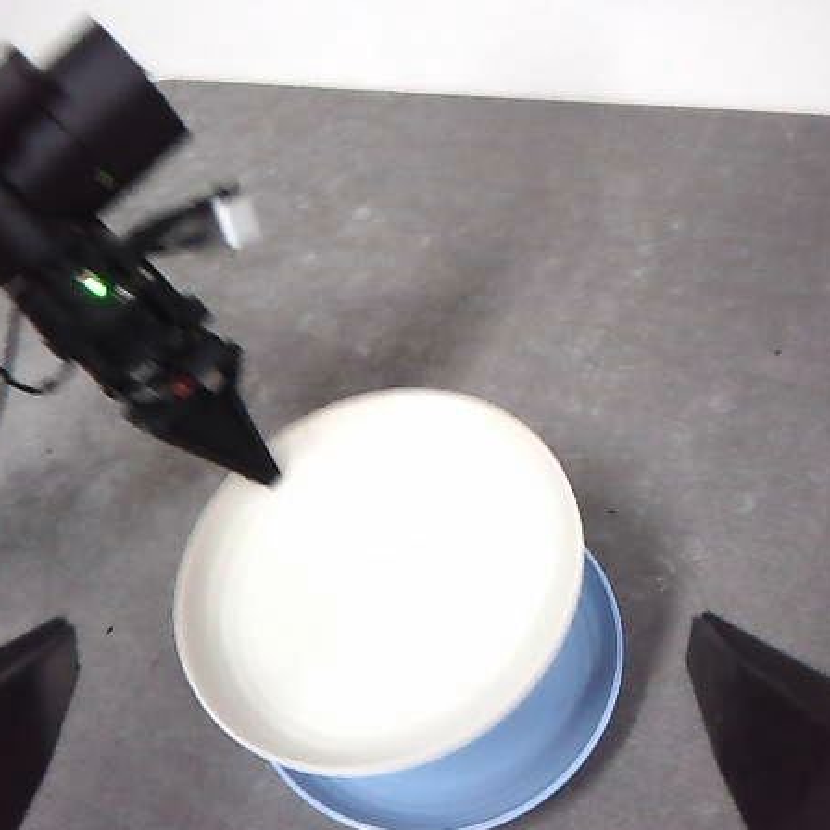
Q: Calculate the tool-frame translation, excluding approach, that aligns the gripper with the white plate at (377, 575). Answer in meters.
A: left 0.003m, then down 0.132m
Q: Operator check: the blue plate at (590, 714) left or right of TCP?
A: right
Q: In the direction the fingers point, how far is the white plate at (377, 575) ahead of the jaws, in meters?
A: roughly 0.245m
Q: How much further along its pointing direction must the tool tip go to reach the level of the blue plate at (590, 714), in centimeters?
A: roughly 22.6cm
